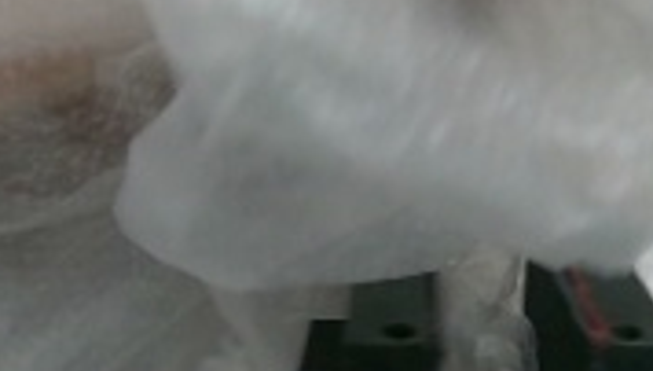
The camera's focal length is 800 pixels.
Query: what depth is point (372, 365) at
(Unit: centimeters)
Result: about 8.3 cm
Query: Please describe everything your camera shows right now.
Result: A blurry, pale, translucent sheet of material fills most of the view, with more crinkled, see-through material to the left. Along the bottom are dark parts with round holes, and one on the right has a red stripe on it.
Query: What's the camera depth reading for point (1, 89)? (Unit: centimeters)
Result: about 17.1 cm
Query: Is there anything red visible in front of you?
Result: Yes, a red stripe.
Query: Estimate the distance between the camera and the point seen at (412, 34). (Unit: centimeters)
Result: about 10.7 cm
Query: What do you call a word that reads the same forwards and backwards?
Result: A palindrome
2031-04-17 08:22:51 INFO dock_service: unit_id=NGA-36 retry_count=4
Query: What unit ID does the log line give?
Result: NGA-36
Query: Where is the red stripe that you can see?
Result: It is on the dark part at the lower right.
